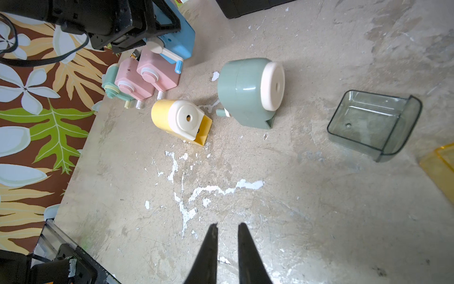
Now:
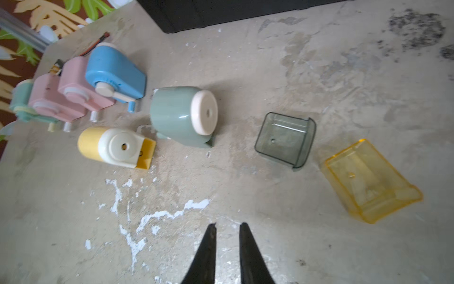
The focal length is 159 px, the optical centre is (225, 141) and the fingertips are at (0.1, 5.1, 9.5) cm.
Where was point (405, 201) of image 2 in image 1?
out of view
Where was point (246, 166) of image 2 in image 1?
[310, 151]
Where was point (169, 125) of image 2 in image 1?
[235, 97]
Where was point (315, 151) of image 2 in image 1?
[412, 141]
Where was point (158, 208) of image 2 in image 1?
[209, 182]
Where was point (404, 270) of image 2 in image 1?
out of view
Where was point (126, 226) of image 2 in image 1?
[180, 195]
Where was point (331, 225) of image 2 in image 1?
[431, 236]
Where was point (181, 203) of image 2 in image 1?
[233, 181]
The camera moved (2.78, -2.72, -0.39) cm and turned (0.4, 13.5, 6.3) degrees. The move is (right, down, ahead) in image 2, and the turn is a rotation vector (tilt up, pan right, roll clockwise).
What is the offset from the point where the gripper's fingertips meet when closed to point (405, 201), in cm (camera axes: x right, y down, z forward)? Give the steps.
Match in image 1: out of view, so can't triangulate
Estimated depth ≈ 13.6 cm
Right of the camera ≈ 15.4 cm
Down from the camera ≈ 4.8 cm
Offset = (right, down, depth) − fingertips = (15.4, 4.8, 13.6) − (0.1, 5.1, 9.5) = (15.3, -0.3, 4.1) cm
Between the fingers? no
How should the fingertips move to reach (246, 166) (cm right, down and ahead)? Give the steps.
Match in image 1: (310, 151)
Lens distortion: small
Without the rotation = (310, 151) rotated by (-0.4, -13.5, -6.3) degrees = (267, 145)
Shift in x = 267 − 246 = 21 px
Pixels from centre = 267 − 225 = 42 px
Depth = (focal length × move right − pixels from centre × move ahead) / shift = (159 × 2.78 − 42 × (-0.39)) / 21 = (442.02 − (-16.38)) / 21 = 458.4 / 21 = 21.8 cm
Right of the camera ≈ 2.8 cm
Down from the camera ≈ 3.2 cm
Offset = (right, down, depth) − fingertips = (2.8, 3.2, 21.8) − (0.1, 5.1, 9.5) = (2.7, -1.9, 12.3) cm
Between the fingers? no
